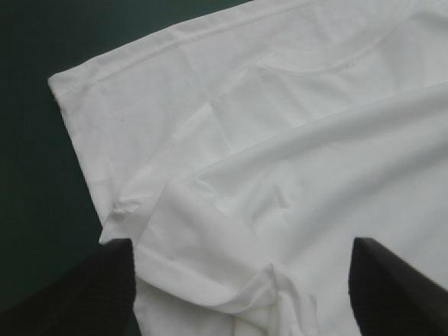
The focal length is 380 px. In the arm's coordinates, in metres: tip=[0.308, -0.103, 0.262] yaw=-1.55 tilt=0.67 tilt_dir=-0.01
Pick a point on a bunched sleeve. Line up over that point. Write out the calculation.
Bunched sleeve: at (260, 294)
Where the gripper would land: (240, 277)
Offset right in the image: about 0.015 m
Offset up in the image: about -0.013 m
Image right, in the arm's axes = (cos(yaw), sin(yaw)) = (cos(-1.55), sin(-1.55)) = (0.021, -1.000)
Image up, in the arm's axes = (-sin(yaw), cos(yaw)) = (1.000, 0.021)
Move = offset right * image right + offset up * image up = 0.015 * (0.021, -1.000) + (-0.013) * (1.000, 0.021) = (-0.013, -0.015) m
Target = tip + move = (0.308, -0.103) + (-0.013, -0.015) = (0.295, -0.118) m
Length of the move = sqrt((-0.013)^2 + (-0.015)^2) = 0.01985 m
Lined up before the move (within 0.02 m)? 0.01985 < 0.02, so yes
